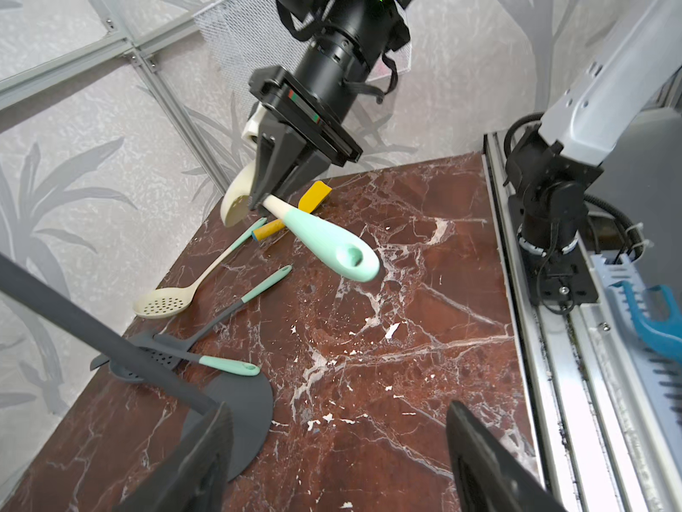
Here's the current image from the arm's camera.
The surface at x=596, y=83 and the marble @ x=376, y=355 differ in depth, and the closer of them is the surface at x=596, y=83.
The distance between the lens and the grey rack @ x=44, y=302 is 23 cm.
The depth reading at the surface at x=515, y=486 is 6 cm.
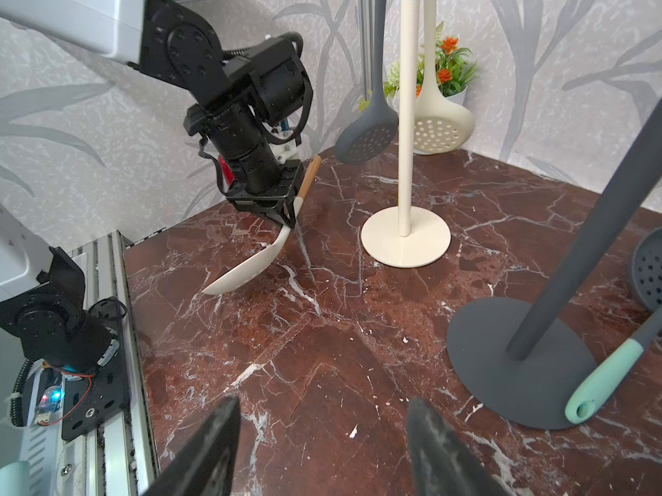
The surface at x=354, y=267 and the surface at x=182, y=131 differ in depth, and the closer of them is the surface at x=354, y=267.
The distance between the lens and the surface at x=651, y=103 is 41 cm.
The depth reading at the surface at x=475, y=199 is 51 cm.
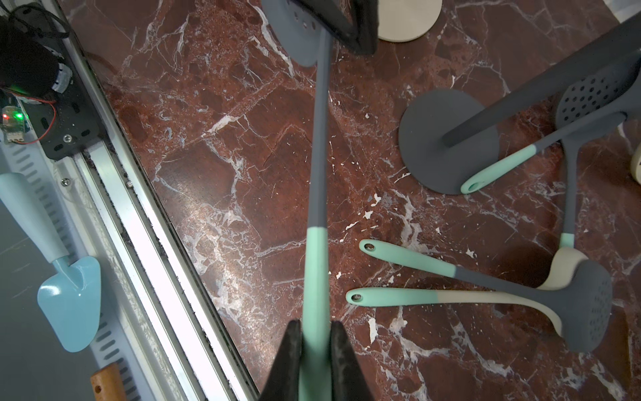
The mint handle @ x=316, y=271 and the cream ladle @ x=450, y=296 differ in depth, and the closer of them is the mint handle.
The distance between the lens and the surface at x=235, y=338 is 27 cm.
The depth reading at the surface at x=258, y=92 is 31 cm.
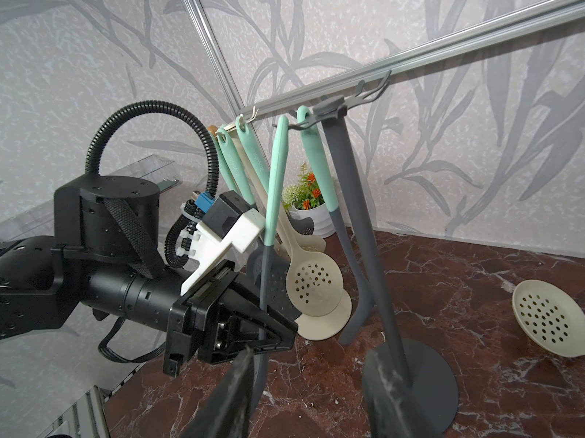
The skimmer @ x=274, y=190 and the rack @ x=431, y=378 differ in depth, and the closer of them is the skimmer.
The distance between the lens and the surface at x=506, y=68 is 38 cm.
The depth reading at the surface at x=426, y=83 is 47 cm.
